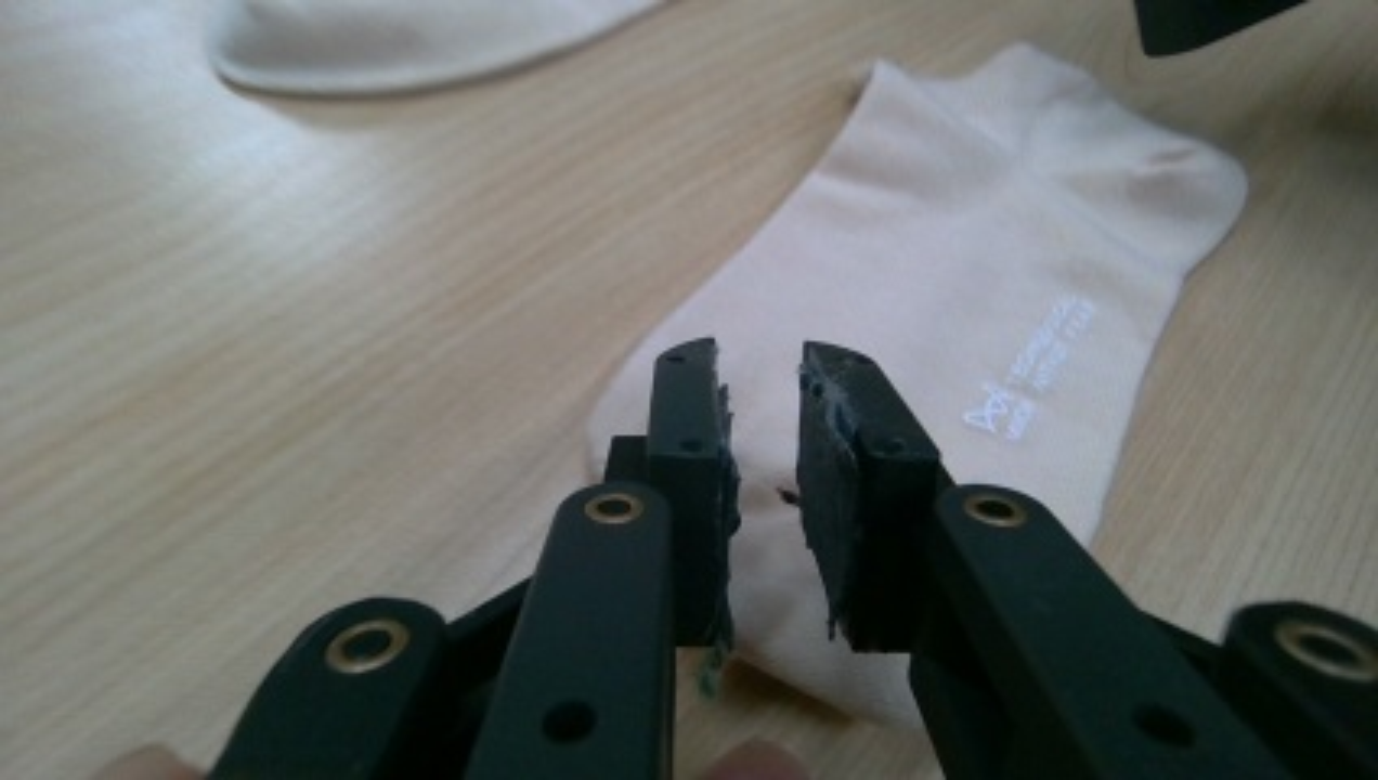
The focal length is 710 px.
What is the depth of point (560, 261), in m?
0.148
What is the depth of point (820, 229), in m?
0.160
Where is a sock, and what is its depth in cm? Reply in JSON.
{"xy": [979, 251], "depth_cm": 16.1}
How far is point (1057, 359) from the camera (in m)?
0.146
